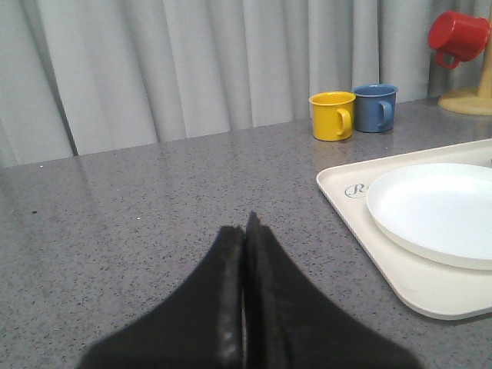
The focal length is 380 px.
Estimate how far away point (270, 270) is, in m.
0.089
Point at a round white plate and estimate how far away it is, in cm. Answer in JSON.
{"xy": [433, 207], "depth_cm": 42.1}
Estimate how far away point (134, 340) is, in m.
0.060
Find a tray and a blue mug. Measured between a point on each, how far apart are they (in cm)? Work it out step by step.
Tray: pixel (441, 291), depth ≈ 31.6 cm
Blue mug: pixel (377, 99), depth ≈ 62.5 cm
Offset in the image plane ≈ 22.2 cm
Depth offset = 62.5 - 31.6 = 30.9 cm
Distance = √(offset in the image plane² + depth offset²) = √(22.2² + 30.9²) = 38.0 cm
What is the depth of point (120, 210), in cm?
51.7
